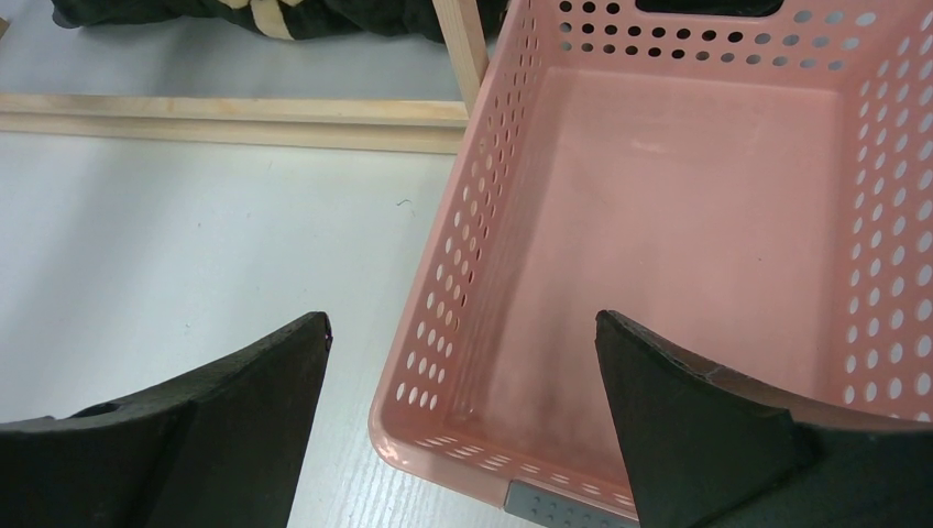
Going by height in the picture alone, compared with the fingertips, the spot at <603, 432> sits lower.
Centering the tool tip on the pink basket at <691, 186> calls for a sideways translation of 14.4 cm right.
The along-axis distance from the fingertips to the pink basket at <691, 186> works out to 14.4 cm.
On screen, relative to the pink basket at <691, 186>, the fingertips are lower.
